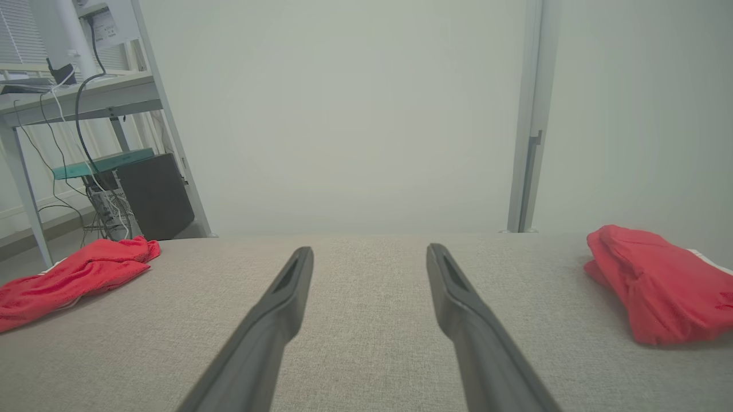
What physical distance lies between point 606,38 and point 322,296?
0.78 m

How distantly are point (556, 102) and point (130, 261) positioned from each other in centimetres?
91.6

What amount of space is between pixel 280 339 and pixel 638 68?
880 millimetres

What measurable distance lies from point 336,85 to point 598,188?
70.9 centimetres

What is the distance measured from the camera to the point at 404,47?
65.2 cm

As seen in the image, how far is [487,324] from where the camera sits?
7.3 cm

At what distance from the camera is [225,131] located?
820 mm

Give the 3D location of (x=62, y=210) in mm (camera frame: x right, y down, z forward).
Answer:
(-2395, -147, 2148)

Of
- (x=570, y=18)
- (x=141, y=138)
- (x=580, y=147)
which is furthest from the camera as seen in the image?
(x=141, y=138)

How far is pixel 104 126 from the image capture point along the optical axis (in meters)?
2.42

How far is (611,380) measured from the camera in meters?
0.22

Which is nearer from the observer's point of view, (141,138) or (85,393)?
(85,393)

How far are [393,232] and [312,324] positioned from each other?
0.57 metres

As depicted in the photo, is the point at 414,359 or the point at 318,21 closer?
the point at 414,359

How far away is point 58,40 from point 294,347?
1335mm

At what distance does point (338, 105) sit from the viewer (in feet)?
2.40

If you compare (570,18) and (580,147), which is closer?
(570,18)

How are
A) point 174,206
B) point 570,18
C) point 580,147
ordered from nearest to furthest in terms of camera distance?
point 570,18, point 580,147, point 174,206

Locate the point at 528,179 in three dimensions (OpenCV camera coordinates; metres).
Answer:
(0.418, -0.127, 0.720)

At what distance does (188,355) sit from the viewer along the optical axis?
0.936 feet

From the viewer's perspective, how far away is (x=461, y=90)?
2.188 ft

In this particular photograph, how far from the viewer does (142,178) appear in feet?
4.93

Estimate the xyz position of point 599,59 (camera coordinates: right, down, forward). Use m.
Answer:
(0.508, -0.368, 0.588)
